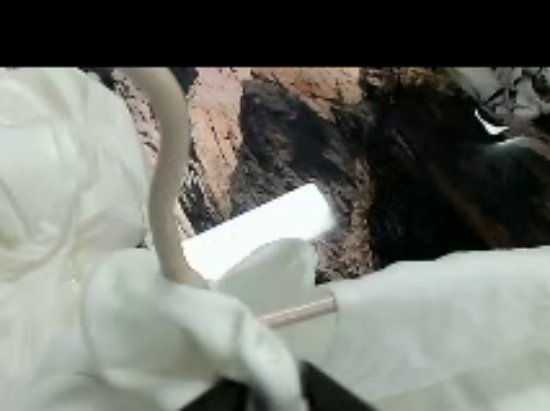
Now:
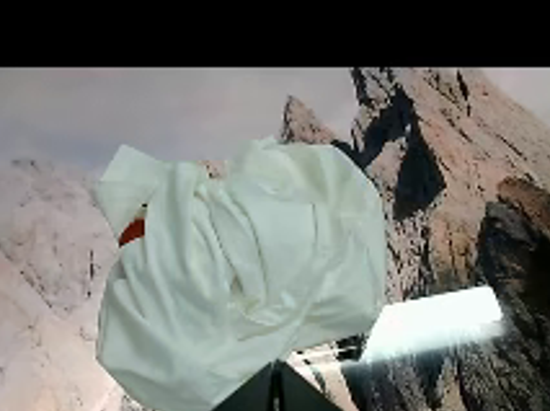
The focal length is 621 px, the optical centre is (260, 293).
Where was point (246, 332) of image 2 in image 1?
[15, 271]
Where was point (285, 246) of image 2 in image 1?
[30, 175]
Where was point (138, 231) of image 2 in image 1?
out of view
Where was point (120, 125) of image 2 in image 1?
out of view
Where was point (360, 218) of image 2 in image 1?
[108, 131]
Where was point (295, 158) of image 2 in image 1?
[30, 85]
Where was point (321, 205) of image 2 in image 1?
[62, 125]
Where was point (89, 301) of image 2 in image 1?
out of view
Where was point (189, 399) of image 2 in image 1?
out of view
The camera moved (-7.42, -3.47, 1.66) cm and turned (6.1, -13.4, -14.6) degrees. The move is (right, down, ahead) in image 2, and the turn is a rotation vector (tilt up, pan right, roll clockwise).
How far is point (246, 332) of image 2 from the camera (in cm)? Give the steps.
In image 1: (15, 271)
Lens distortion: small
Corrected for the turn = (15, 271) rotated by (-6.1, 13.4, 14.6) degrees = (175, 297)
Disparity in x = 175 - 246 = -71 px
Pixels from centre = 175 - 260 = -85 px
Depth = (focal length * move right - pixels from centre * move ahead) / disparity = (621 * (-7.42) - (-85) * 1.66) / (-71) = (-4607.82 - (-141.1)) / (-71) = -4466.72 / (-71) = 62.9 cm
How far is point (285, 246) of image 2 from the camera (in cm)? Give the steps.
In image 1: (30, 175)
Lens distortion: small
Corrected for the turn = (30, 175) rotated by (-6.1, 13.4, 14.6) degrees = (212, 214)
Disparity in x = 212 - 285 = -73 px
Pixels from centre = 212 - 260 = -48 px
Depth = (focal length * move right - pixels from centre * move ahead) / disparity = (621 * (-7.42) - (-48) * 1.66) / (-73) = (-4607.82 - (-79.68)) / (-73) = -4528.14 / (-73) = 62.0 cm
